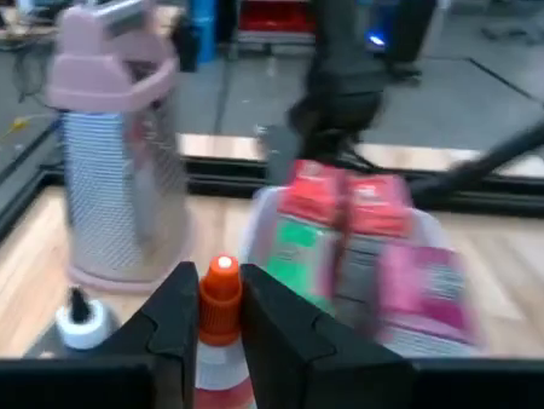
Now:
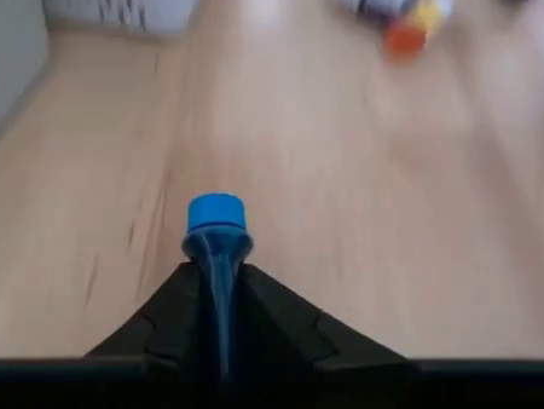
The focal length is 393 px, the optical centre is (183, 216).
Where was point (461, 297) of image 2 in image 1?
out of view
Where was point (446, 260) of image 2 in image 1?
out of view
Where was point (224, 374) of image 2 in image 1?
moved
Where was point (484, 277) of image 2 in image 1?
out of view
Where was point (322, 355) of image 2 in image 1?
on the gripper
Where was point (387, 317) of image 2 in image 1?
out of view
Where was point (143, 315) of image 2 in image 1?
on the gripper
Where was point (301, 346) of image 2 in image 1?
on the gripper
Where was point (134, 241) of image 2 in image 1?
out of view
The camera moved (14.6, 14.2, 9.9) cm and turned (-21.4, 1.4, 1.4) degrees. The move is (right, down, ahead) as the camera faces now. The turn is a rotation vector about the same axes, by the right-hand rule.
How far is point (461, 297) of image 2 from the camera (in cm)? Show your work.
Same point in image 1: out of view, so can't triangulate
Depth ≈ 13.4 cm
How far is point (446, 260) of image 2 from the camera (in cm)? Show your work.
Same point in image 1: out of view, so can't triangulate
Depth ≈ 14.1 cm
